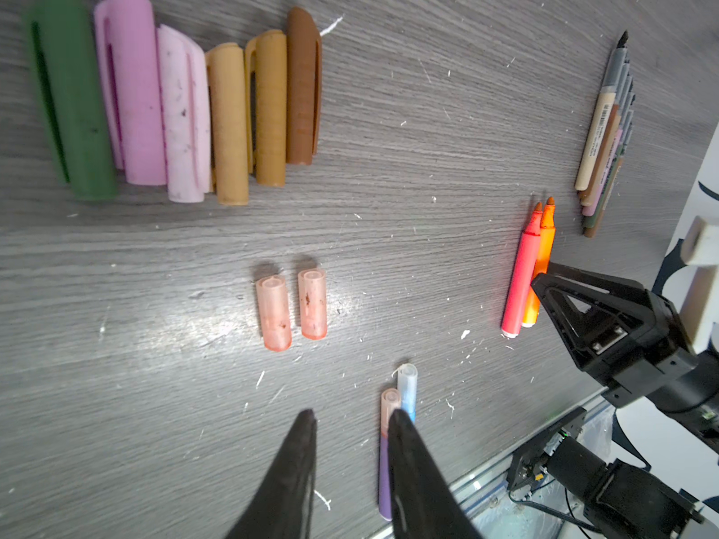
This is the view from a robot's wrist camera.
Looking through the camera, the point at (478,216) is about 9.3 in away.
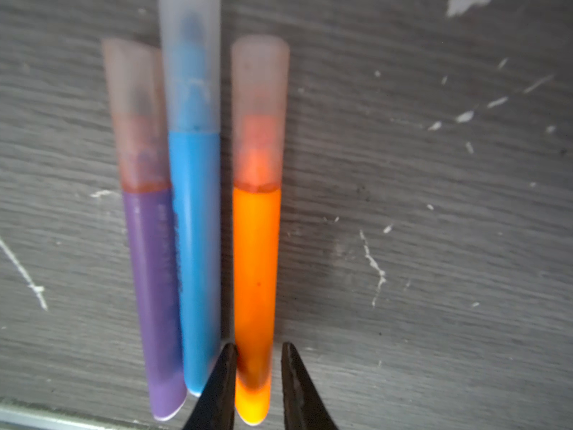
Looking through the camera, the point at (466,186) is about 3.3 in away.
